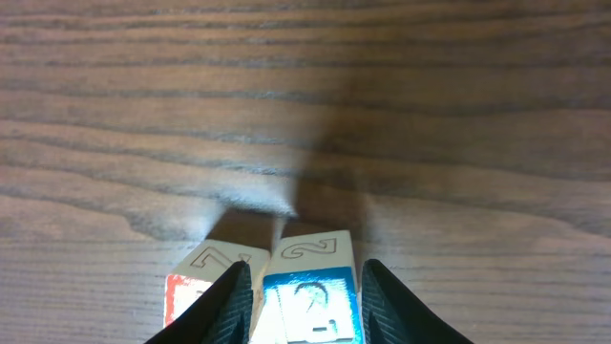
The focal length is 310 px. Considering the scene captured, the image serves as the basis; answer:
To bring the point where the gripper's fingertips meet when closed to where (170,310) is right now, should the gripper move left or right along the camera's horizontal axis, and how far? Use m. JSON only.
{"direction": "left", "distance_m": 0.046}

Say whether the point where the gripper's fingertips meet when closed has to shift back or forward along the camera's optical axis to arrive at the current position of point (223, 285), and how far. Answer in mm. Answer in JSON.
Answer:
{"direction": "back", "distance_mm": 17}

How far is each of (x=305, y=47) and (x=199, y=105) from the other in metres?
0.048

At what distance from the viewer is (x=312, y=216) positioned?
0.127 metres

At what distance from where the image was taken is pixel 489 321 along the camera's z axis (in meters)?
0.125

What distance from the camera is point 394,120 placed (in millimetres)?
116

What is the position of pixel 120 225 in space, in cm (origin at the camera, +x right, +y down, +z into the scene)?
(-8.2, 2.5, 13.8)

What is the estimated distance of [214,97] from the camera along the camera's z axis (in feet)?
0.402

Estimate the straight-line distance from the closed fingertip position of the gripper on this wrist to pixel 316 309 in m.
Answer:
0.012

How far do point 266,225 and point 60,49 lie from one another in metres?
0.112

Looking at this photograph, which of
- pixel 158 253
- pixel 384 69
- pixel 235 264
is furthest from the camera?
pixel 158 253

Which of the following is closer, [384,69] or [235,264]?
[235,264]

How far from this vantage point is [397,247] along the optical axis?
12.5 centimetres

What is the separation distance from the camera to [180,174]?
13.0cm

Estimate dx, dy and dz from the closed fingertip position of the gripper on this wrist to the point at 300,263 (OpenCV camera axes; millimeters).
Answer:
(-1, -3, 11)

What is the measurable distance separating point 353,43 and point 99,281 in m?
0.155

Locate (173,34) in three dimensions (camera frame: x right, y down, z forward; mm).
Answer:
(-50, -53, 120)

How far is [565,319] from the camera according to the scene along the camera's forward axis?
12.1 centimetres

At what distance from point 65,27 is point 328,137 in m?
0.116

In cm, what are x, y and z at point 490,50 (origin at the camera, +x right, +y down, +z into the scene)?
(6.6, -4.2, 10.8)

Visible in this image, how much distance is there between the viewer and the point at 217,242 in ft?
0.433

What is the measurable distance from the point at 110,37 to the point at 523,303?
0.196 meters

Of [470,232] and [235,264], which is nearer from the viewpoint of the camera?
[235,264]

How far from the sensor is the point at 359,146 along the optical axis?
0.391ft

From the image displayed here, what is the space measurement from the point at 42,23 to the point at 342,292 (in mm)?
157

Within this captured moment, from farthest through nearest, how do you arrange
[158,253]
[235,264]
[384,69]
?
[158,253] > [384,69] > [235,264]
